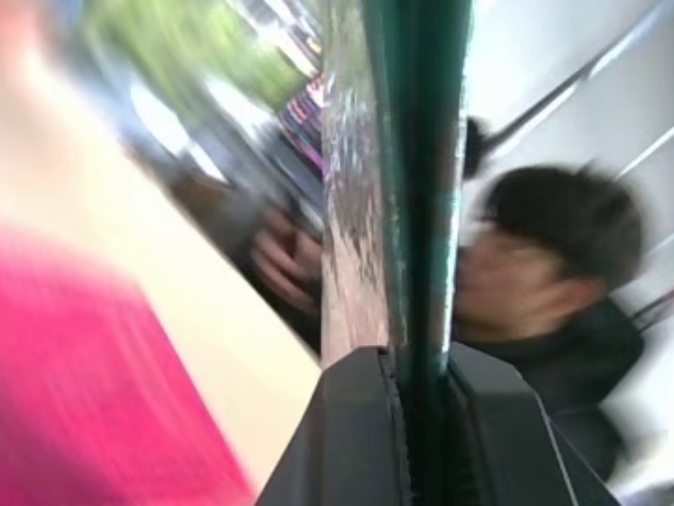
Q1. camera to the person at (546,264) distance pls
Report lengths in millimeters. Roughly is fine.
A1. 927 millimetres

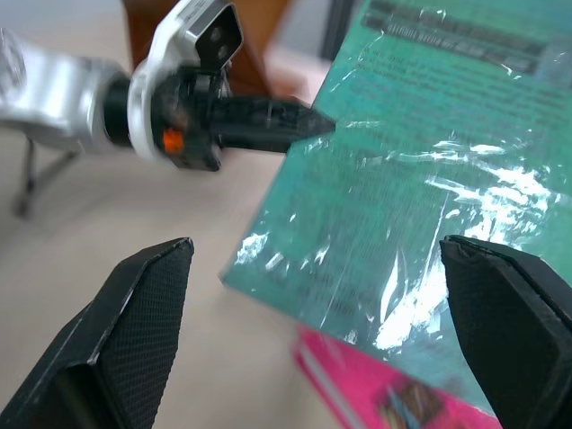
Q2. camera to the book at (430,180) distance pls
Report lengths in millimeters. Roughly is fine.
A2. 166 millimetres

